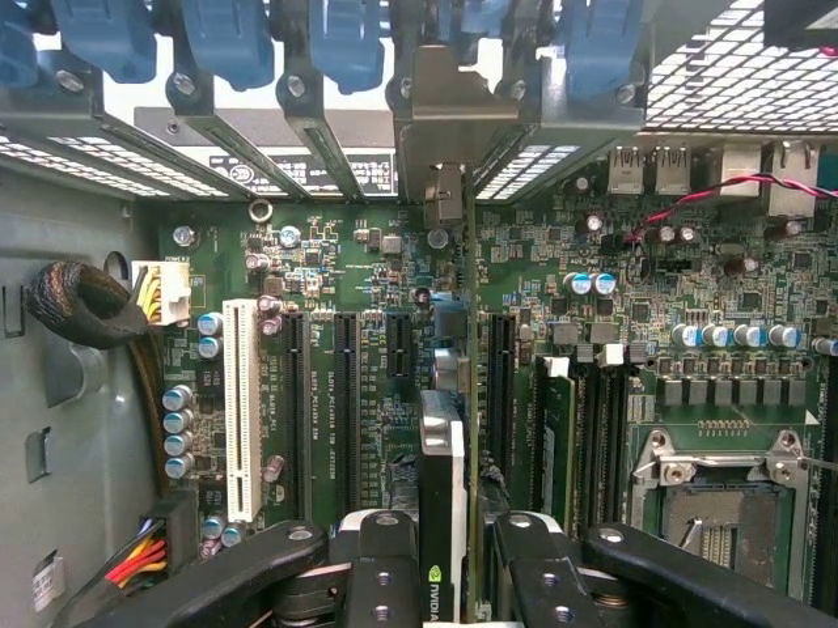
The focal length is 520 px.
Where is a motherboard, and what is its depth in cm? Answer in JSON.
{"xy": [650, 372], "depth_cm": 21.2}
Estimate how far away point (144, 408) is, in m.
0.204
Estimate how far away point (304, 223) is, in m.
0.204
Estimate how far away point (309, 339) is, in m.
0.207
